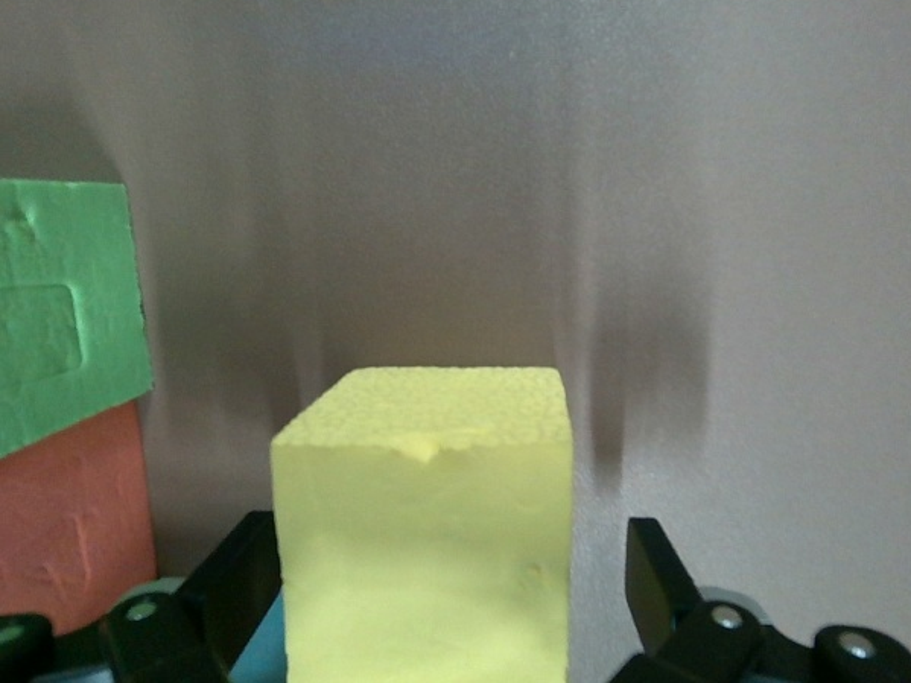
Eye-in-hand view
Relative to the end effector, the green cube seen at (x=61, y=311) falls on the left.
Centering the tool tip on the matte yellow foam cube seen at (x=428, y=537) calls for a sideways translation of 0.1 centimeters to the left.
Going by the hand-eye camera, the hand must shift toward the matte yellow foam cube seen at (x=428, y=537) up.
